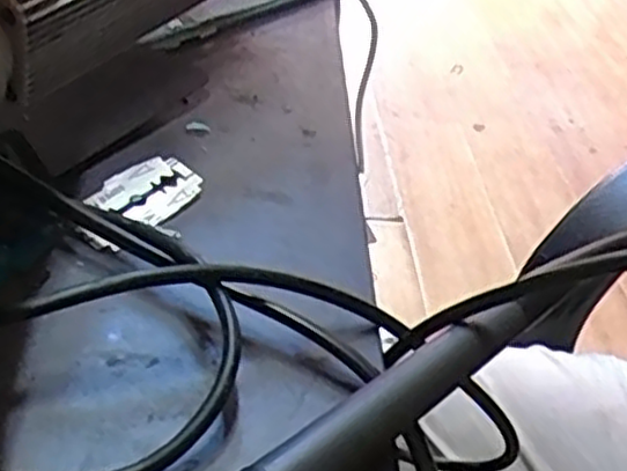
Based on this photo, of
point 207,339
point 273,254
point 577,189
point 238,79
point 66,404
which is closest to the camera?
point 66,404

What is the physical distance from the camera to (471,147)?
1874mm

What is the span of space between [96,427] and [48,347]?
0.96 inches

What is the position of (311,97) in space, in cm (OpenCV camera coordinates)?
(-0.1, -4.9, 29.8)

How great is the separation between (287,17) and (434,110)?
1.603m

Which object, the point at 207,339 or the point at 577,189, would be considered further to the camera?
the point at 577,189

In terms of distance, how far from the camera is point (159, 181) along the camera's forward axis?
0.238 metres

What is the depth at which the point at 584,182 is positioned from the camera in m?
1.789

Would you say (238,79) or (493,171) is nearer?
(238,79)

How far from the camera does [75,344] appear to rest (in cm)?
18.5

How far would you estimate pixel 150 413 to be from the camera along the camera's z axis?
0.174 m

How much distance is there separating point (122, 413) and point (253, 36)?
0.200 metres

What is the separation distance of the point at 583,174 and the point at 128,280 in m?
1.749

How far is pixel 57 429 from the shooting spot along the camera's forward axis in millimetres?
167

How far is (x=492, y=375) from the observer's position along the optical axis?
0.485m

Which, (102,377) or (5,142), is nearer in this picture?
(102,377)

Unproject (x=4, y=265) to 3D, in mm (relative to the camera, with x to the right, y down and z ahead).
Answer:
(-77, 7, 201)

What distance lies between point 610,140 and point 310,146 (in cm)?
182.9

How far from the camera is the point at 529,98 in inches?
82.03

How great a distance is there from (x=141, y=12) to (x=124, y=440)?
126 mm

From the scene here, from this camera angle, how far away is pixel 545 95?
2.111 m

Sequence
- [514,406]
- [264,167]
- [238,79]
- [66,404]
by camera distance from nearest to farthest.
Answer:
[66,404] → [264,167] → [238,79] → [514,406]

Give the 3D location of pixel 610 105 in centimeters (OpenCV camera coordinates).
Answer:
(70.3, -30.7, 206.0)
